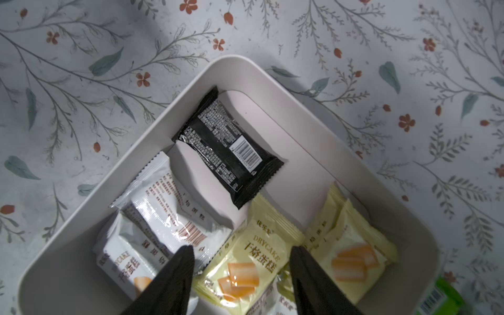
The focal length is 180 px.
If a push sent the white packet at x=177, y=219 sliding toward the green packet at x=443, y=302, which direction would it head from the camera's viewpoint, left or right?
right

Suppose someone nudged the green packet at x=443, y=302 farther from the gripper. In the camera's view, would it shift left or right?
right

Would it be wrong to say the part of the white storage box at x=63, y=285 is in the right half of the picture?
yes

Which way does the white storage box at x=63, y=285 travel if it's shoved inward, toward the photo's middle, left or right?
right

